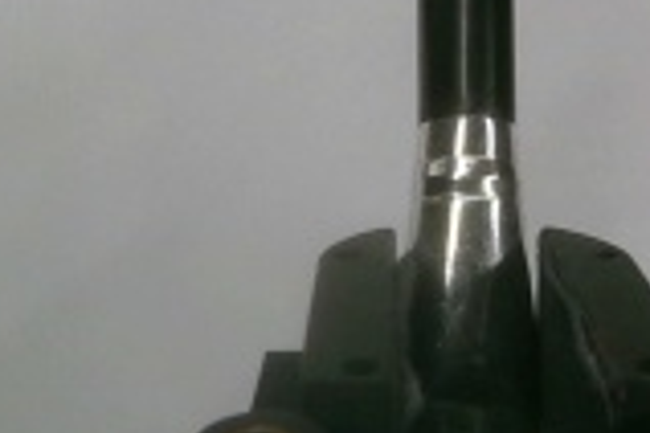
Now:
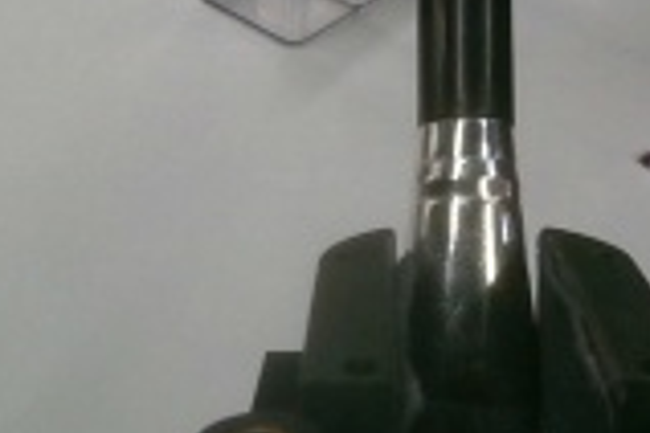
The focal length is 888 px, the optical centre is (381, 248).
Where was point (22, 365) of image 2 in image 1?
[396, 179]
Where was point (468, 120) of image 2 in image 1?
moved
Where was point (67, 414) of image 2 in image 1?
hidden
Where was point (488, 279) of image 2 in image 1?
moved
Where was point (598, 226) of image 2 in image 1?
out of view
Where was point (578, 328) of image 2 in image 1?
on the gripper
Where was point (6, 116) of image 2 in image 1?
out of view
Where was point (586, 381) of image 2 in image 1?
on the gripper
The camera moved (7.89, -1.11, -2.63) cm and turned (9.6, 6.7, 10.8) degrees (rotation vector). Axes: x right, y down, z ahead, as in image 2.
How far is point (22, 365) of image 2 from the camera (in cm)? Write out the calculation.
In image 1: (396, 179)
Lens distortion: small
With the camera's turn undone = (396, 179) rotated by (-9.6, -6.7, -10.8) degrees = (293, 336)
Shift in x = 293 - 22 = 271 px
Pixels from centre = 293 - 381 = -88 px
Depth = (focal length * move right - pixels from centre * move ahead) / shift = (888 * 7.89 - (-88) * (-2.63)) / 271 = (7006.32 - 231.44) / 271 = 6774.88 / 271 = 25.0 cm
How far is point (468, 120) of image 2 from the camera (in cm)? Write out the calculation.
In image 1: it moved, so can't triangulate
Depth ~ 8.7 cm
